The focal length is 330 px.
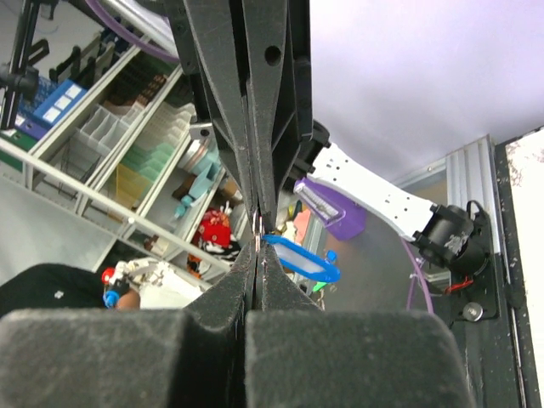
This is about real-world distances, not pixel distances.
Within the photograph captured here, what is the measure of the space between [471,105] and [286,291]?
2.364ft

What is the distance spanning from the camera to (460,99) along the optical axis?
651mm

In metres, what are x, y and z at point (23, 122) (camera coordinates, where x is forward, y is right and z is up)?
(1.784, -1.358, 0.449)

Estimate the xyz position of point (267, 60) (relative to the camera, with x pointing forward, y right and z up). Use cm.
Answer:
(15.7, -0.3, 6.9)

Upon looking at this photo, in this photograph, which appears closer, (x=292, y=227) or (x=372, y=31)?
(x=372, y=31)

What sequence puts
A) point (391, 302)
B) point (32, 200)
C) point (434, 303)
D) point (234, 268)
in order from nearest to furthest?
1. point (234, 268)
2. point (434, 303)
3. point (391, 302)
4. point (32, 200)

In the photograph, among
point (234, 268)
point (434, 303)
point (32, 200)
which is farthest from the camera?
point (32, 200)

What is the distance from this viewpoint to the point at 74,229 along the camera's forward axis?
218.6 centimetres

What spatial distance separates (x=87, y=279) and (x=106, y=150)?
47.02 inches

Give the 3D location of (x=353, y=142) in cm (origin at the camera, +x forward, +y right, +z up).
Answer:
(81.2, 19.2, 15.4)

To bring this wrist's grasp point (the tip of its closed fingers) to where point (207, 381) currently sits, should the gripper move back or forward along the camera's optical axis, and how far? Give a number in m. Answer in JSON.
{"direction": "back", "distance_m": 0.097}

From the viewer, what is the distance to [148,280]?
3.346 feet

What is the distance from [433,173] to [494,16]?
33.9 centimetres

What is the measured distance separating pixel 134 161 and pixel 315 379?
2336 mm

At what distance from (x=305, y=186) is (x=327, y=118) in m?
0.17

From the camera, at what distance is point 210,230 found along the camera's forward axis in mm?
2148

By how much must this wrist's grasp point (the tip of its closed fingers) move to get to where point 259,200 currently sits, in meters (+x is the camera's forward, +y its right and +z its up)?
(0.003, -0.001, 0.022)

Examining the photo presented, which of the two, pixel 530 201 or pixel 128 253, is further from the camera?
pixel 128 253

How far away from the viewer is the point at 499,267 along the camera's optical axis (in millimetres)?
530

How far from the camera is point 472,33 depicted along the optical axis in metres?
0.55

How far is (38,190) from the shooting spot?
80.37 inches

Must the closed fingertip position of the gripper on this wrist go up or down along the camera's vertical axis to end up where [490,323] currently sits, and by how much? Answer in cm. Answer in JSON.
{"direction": "down", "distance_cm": 15.8}

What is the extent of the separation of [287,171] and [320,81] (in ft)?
1.90

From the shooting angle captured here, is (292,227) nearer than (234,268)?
No

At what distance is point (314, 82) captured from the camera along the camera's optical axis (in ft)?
2.32

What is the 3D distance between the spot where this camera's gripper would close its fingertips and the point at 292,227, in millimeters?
2075

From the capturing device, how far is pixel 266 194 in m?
0.15
